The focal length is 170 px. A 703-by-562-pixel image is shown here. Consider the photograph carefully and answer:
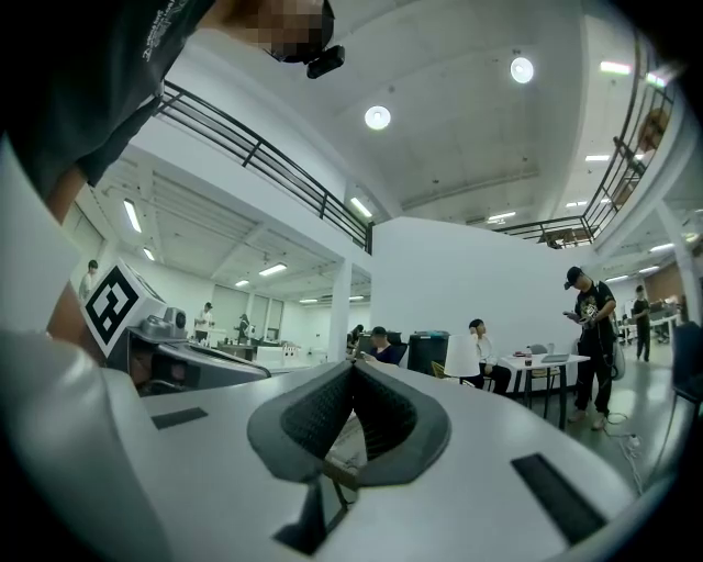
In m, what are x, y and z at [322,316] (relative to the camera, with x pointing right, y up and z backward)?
(-1.256, -1.528, -6.656)

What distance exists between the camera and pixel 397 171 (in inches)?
196.44

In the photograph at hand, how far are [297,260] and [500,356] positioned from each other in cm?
433.6

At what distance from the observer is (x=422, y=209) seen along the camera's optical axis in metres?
6.360

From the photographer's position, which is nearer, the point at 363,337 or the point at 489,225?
the point at 363,337

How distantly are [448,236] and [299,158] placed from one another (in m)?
3.367

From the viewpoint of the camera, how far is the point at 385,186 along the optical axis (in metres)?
5.309

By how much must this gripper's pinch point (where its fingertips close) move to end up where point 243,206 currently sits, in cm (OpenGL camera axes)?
(-142.3, 100.0, -173.4)

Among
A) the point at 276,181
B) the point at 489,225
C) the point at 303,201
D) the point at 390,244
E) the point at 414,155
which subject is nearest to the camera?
the point at 276,181

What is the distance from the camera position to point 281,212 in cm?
213.6

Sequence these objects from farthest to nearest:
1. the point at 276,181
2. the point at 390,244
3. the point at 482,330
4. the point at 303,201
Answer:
the point at 390,244, the point at 303,201, the point at 276,181, the point at 482,330

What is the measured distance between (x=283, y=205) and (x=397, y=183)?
15.976 feet

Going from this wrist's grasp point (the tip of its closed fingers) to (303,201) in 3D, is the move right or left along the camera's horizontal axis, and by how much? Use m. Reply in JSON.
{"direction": "left", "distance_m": 0.880}

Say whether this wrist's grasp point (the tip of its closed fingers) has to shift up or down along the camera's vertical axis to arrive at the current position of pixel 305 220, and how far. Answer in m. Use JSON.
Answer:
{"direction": "up", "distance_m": 0.971}

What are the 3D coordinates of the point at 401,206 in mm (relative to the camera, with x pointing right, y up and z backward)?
(1994, 2996, -6403)

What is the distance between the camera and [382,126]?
272.5 cm

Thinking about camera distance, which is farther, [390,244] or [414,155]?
[414,155]

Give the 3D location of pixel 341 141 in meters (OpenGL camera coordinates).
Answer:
(-0.319, 3.681, -3.667)

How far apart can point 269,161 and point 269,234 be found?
1253 mm

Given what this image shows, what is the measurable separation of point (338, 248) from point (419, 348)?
2059mm

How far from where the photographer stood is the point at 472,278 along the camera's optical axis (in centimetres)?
245.9

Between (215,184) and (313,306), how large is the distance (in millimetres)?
5634

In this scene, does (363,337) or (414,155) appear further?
(414,155)

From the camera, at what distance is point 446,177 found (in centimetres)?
488.5

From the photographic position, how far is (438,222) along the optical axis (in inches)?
121.33

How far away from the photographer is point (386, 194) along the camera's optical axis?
207.00 inches

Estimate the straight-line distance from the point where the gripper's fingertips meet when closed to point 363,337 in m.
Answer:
2.531
